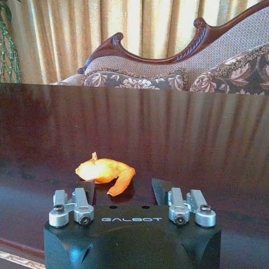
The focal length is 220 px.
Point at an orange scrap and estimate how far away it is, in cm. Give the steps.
Position in the image: (105, 171)
Opposite edges: (87, 161), (128, 185)
Span in pixels = √((128 - 87)² + (185 - 161)²) = 48 px
Real span ≈ 5.1 cm
Depth = focal length × real span / span in pixels = 220 × 5.1 / 48 = 23.4 cm
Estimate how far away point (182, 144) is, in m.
0.294
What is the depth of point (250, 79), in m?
1.214
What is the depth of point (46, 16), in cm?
219.7
